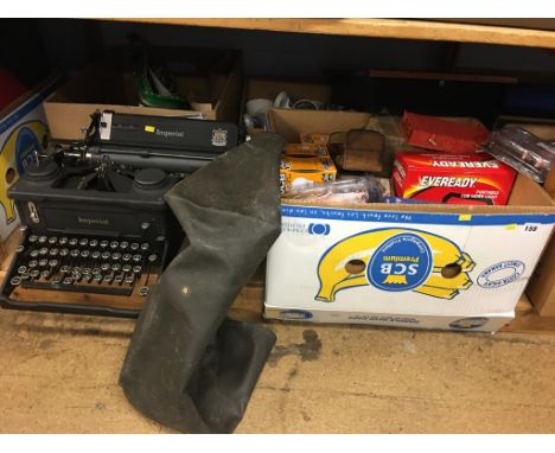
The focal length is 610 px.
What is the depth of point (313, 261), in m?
1.08
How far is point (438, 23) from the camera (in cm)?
96.5
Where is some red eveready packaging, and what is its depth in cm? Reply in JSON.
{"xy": [452, 178], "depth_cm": 117.4}
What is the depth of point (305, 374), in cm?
111.4
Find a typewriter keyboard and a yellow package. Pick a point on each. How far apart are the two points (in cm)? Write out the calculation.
Typewriter keyboard: at (88, 265), depth ~ 117.6 cm
Yellow package: at (305, 171), depth ~ 116.6 cm
Difference across the image ~ 45.6 cm
Depth difference = 117.6 - 116.6 = 1.0 cm
Distance = sqrt(difference across the image**2 + depth difference**2) = sqrt(45.6**2 + 1.0**2) = 45.6 cm
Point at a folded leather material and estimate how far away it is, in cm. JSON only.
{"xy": [203, 291], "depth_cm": 96.8}
